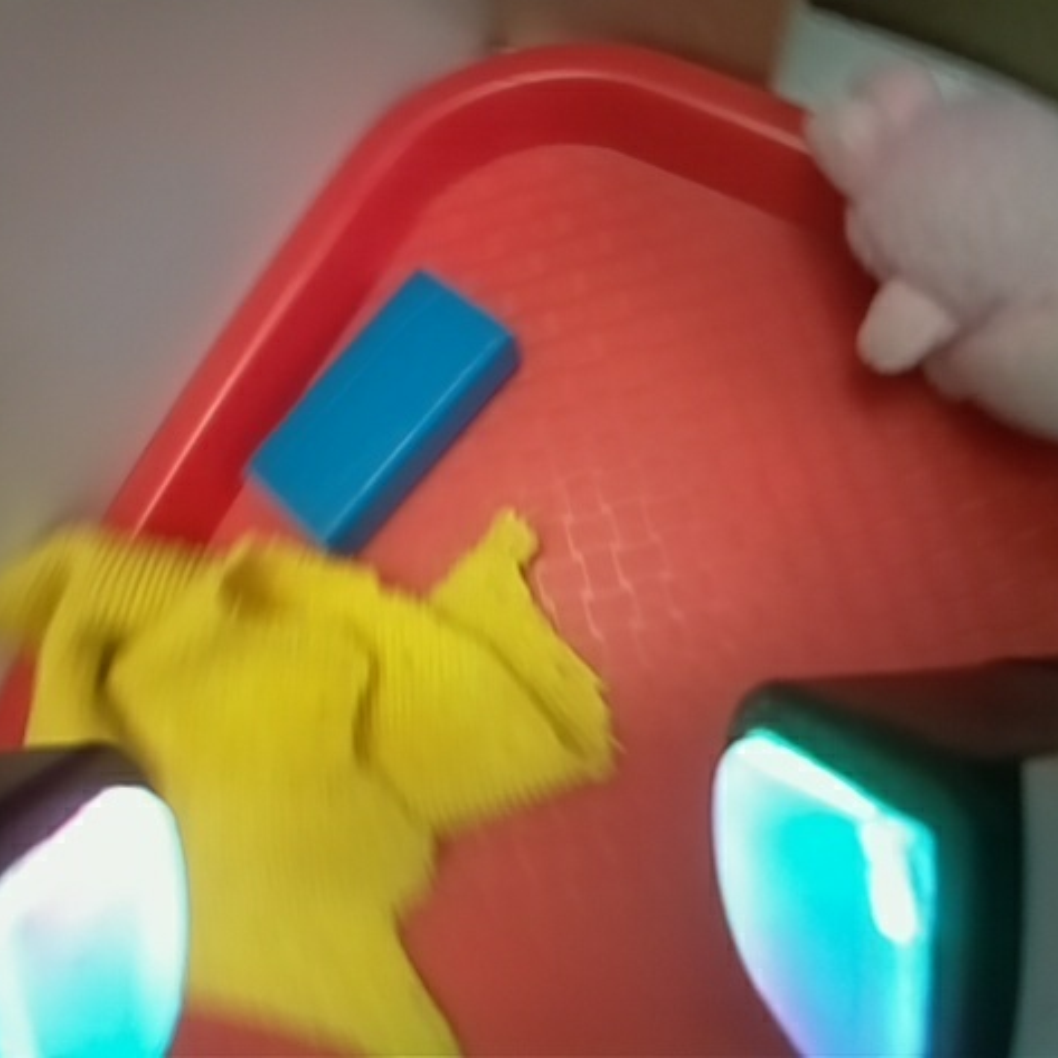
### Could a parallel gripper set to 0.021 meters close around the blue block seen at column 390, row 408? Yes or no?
No.

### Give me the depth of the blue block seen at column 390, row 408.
That's 0.16 meters.

